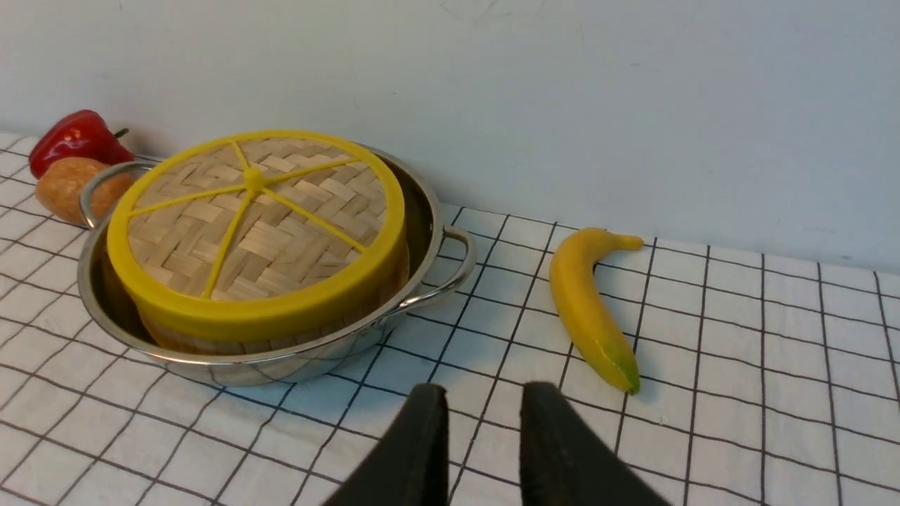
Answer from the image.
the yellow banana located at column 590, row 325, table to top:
0.03 meters
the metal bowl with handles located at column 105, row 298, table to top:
0.07 meters
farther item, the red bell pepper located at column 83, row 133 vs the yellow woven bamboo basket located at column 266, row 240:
the red bell pepper
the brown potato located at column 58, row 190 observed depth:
0.60 meters
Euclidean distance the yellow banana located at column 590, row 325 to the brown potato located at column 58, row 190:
0.50 meters
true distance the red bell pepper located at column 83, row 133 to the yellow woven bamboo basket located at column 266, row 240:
0.32 meters
